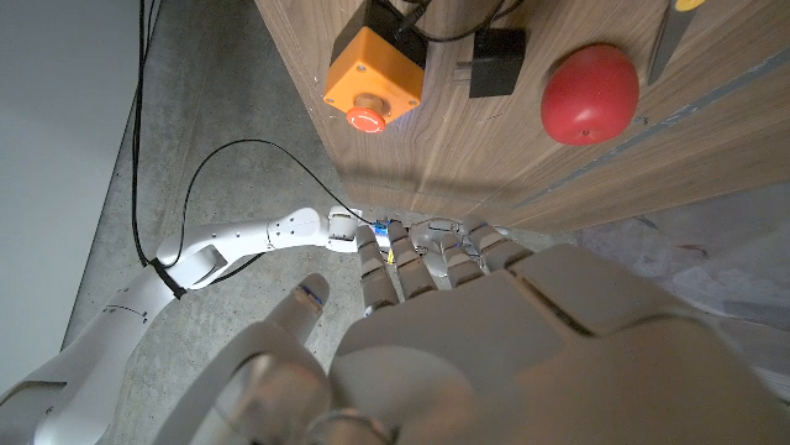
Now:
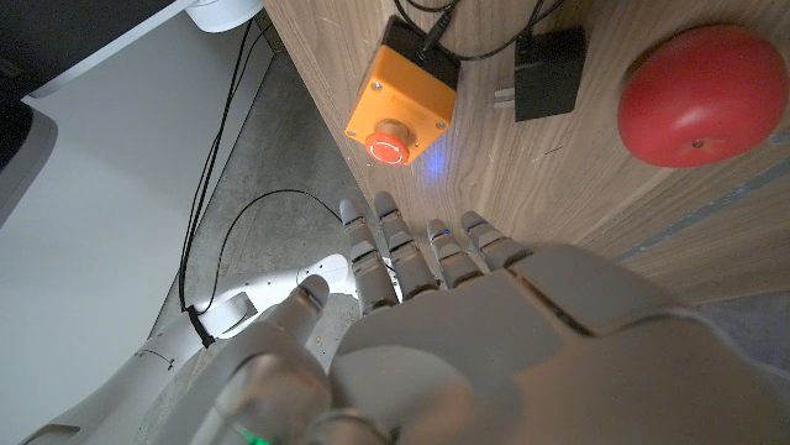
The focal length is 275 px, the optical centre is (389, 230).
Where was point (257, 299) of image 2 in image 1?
[225, 251]
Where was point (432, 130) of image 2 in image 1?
[405, 105]
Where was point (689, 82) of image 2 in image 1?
[586, 90]
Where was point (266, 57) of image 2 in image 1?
out of view
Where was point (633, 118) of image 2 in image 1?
[550, 109]
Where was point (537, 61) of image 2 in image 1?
[491, 56]
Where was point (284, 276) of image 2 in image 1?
[253, 229]
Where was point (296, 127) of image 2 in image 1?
[224, 49]
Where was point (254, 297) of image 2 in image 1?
[223, 248]
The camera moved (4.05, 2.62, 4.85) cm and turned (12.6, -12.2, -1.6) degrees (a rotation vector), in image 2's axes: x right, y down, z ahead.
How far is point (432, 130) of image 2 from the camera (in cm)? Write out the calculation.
Same point in image 1: (405, 105)
Lens distortion: small, but non-square pixels can throw off triangulation
Depth by eye: about 23.0 cm
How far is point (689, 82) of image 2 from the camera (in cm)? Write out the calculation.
Same point in image 1: (586, 90)
Lens distortion: small, but non-square pixels can throw off triangulation
Depth by eye: about 16.4 cm
